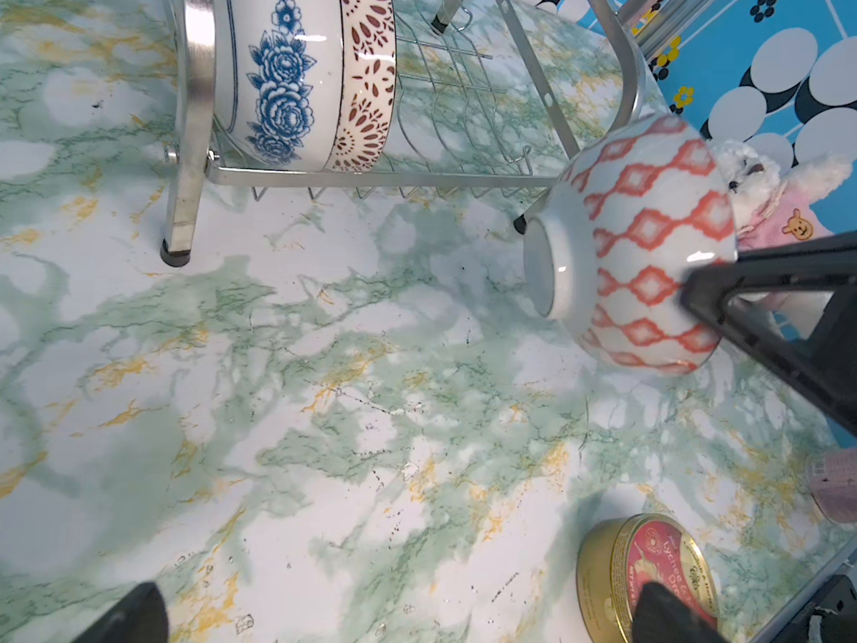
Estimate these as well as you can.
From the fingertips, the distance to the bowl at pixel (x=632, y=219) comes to 6.4 in.
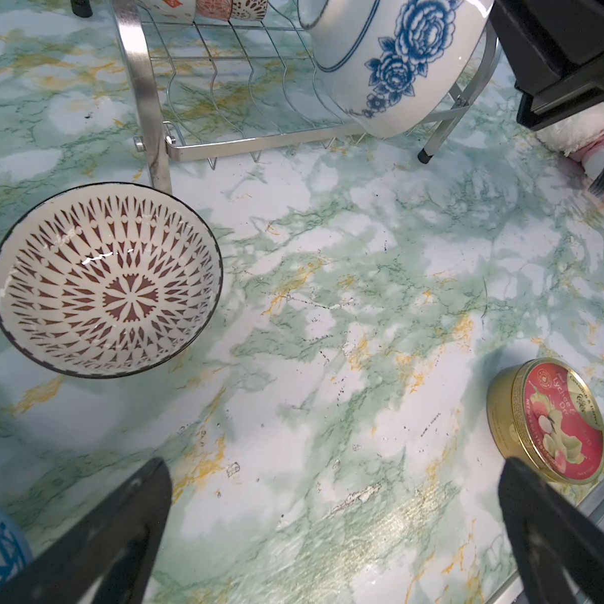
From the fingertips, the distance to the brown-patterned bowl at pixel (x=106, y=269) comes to 8.5 in.
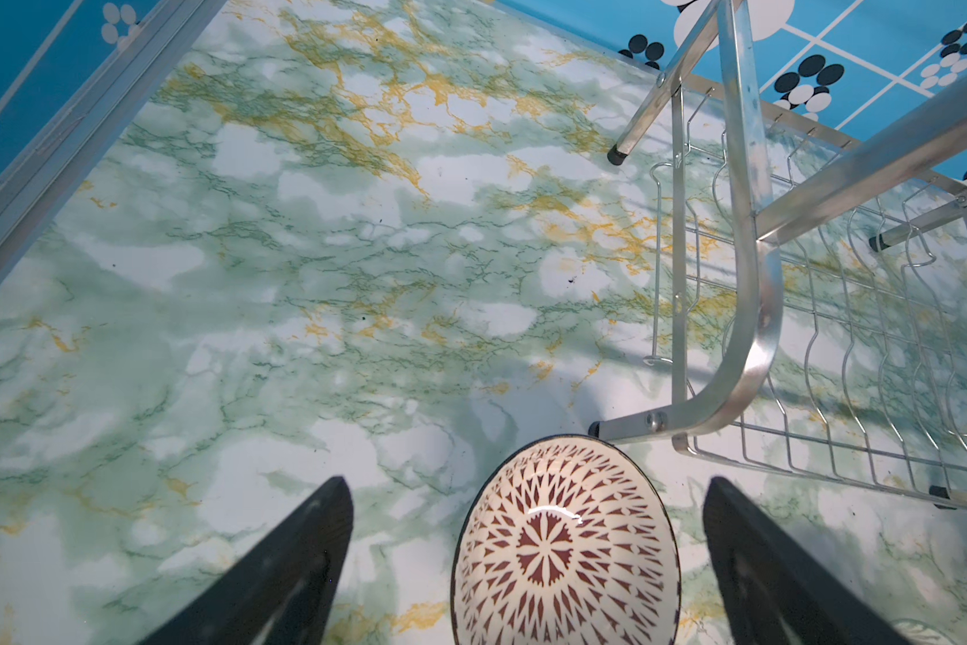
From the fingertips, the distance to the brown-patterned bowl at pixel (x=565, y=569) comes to 6.6 in.
